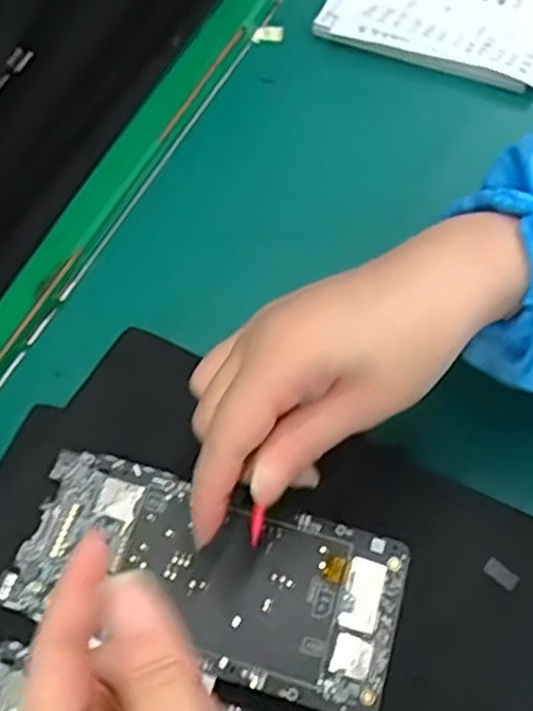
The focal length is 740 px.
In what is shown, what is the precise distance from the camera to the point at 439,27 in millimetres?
506

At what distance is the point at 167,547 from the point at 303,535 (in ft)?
0.188

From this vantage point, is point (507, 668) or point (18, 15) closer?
point (507, 668)

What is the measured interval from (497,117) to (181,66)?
209mm

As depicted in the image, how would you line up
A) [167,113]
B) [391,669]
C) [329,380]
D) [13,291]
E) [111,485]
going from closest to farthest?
[329,380] → [391,669] → [111,485] → [13,291] → [167,113]

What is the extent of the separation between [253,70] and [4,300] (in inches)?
9.09

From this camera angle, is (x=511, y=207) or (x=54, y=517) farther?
(x=54, y=517)

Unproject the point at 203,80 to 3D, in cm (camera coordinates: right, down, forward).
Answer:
(-4.0, -17.8, 48.7)

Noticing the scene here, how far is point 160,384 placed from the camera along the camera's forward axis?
0.347m

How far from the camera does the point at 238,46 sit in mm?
499

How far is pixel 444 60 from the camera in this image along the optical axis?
479mm

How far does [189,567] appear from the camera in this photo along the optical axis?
0.990ft

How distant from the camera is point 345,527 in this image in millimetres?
313

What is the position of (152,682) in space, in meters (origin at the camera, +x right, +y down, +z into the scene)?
(-0.031, 0.088, 0.197)

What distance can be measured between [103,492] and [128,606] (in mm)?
119

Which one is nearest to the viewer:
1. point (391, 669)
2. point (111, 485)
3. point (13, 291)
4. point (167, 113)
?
point (391, 669)

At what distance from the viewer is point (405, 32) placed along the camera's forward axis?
49.8 cm

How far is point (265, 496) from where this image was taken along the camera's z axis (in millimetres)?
263

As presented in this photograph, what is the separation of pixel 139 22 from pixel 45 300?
17.5 centimetres

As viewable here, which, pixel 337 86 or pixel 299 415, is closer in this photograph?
pixel 299 415

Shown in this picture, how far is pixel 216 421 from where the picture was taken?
0.262 m

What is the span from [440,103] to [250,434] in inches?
13.03

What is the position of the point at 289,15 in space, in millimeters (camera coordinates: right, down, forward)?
(16, -233, 514)
